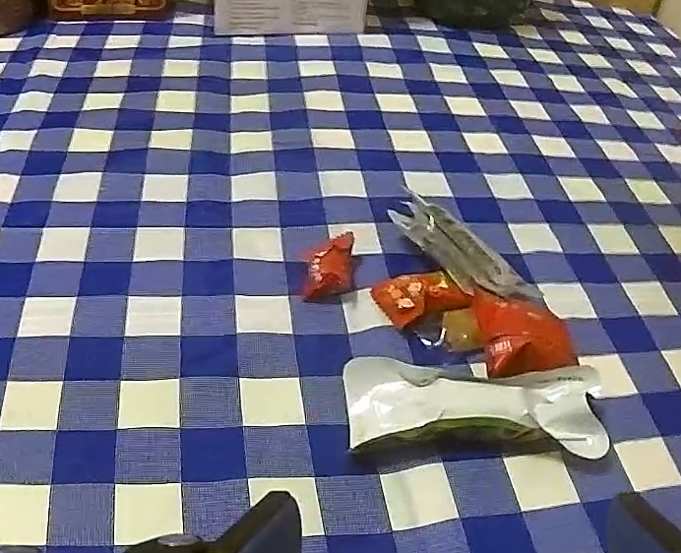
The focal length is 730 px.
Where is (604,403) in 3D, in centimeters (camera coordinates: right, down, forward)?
(12.8, 6.2, 33.8)

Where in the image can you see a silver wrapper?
(462, 246)

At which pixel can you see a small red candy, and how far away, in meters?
(328,266), 0.380 meters

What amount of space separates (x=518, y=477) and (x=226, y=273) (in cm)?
18.6

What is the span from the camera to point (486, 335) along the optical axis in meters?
0.33

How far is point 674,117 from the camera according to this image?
1.968ft

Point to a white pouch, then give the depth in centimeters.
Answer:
(466, 408), 30.4 centimeters

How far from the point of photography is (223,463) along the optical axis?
0.978 feet

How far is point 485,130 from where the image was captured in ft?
1.75

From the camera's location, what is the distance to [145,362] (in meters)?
0.34

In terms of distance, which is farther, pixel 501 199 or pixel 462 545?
pixel 501 199

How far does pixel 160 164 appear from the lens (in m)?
0.46

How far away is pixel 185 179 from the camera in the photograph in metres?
0.45

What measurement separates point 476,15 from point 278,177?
0.33 m

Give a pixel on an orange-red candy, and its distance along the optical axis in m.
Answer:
(417, 299), 0.362 m

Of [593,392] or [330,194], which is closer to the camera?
[593,392]

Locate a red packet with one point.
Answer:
[521, 335]

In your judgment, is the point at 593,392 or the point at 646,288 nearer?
the point at 593,392

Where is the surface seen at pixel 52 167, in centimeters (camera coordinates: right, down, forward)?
(-18.8, -7.1, 44.8)

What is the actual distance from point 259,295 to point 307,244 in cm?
5.1

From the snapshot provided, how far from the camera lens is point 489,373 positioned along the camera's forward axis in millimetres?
318

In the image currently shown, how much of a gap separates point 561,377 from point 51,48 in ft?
1.65
